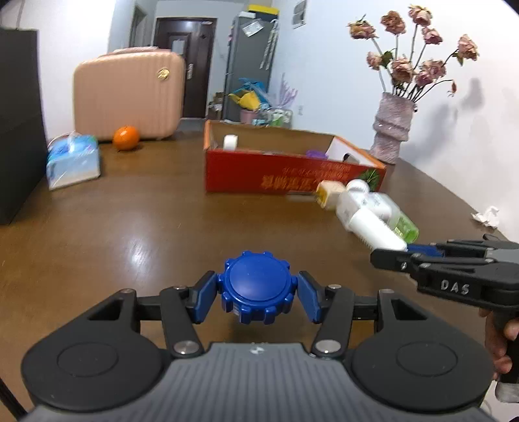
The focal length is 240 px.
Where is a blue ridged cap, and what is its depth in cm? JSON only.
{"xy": [256, 286], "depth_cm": 13.6}
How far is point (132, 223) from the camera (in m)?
0.27
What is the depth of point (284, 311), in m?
0.14
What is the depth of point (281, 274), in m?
0.14
